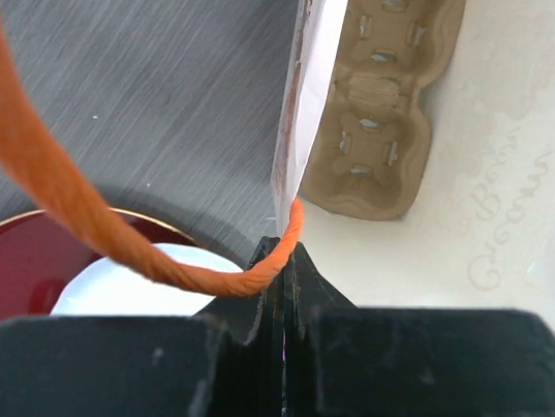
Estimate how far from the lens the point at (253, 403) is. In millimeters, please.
It's roughly 61 millimeters from the lens.
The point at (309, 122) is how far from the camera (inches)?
The camera is 4.6 inches from the point at (309, 122).
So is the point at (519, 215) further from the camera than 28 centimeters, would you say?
no
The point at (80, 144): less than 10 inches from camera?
no
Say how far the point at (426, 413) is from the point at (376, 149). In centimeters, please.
It's about 31.6 centimeters.
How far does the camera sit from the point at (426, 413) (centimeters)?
The camera is 3.0 centimeters from the point at (426, 413).
